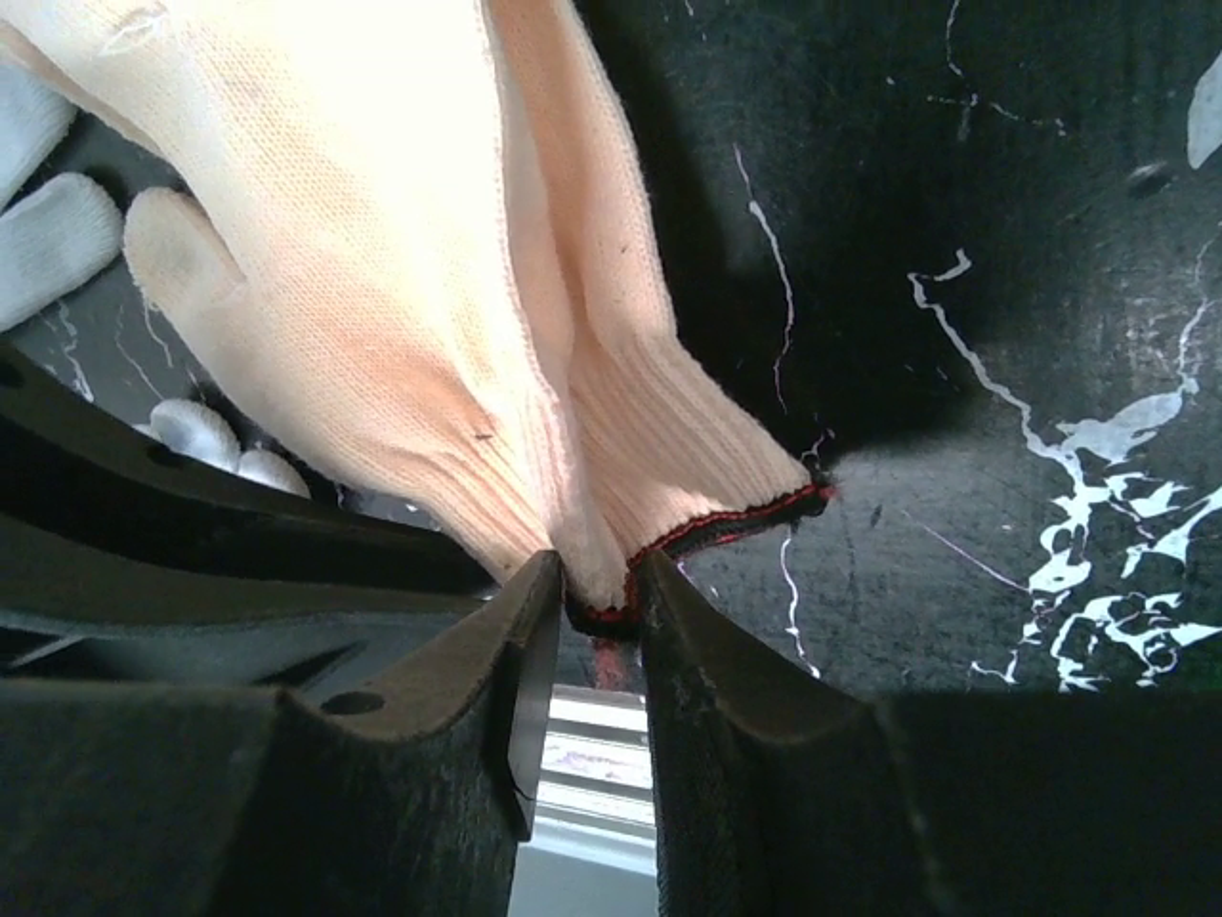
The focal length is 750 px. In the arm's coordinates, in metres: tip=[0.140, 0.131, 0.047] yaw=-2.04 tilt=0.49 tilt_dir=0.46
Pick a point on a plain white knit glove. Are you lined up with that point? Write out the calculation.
Plain white knit glove: pixel (62, 234)
Where the gripper would land: (613, 544)
Offset right in the picture ≈ -0.174 m
Offset up in the picture ≈ 0.040 m
Picture right, in the arm's axes = (cos(yaw), sin(yaw)) = (cos(-2.04), sin(-2.04)) = (-0.452, -0.892)
Picture up, in the arm's axes = (-sin(yaw), cos(yaw)) = (0.892, -0.452)
Move = offset right × picture right + offset up × picture up = -0.174 × (-0.452, -0.892) + 0.040 × (0.892, -0.452) = (0.114, 0.137) m
New position = tip + move = (0.140, 0.131) + (0.114, 0.137) = (0.254, 0.268) m
Length of the move = √(0.114² + 0.137²) = 0.178 m
Lined up (within 0.02 m)? 0.178 ≥ 0.02, so no
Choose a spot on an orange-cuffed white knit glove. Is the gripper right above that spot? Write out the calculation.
Orange-cuffed white knit glove: pixel (358, 276)
Where the gripper would land: (613, 544)
Offset right in the picture ≈ -0.061 m
Offset up in the picture ≈ 0.047 m
Picture right, in the arm's axes = (cos(yaw), sin(yaw)) = (cos(-2.04), sin(-2.04)) = (-0.452, -0.892)
Picture up, in the arm's axes = (-sin(yaw), cos(yaw)) = (0.892, -0.452)
Move = offset right × picture right + offset up × picture up = -0.061 × (-0.452, -0.892) + 0.047 × (0.892, -0.452) = (0.069, 0.033) m
New position = tip + move = (0.140, 0.131) + (0.069, 0.033) = (0.209, 0.164) m
Length of the move = √(0.069² + 0.033²) = 0.076 m
Lined up (within 0.02 m)? 0.076 ≥ 0.02, so no
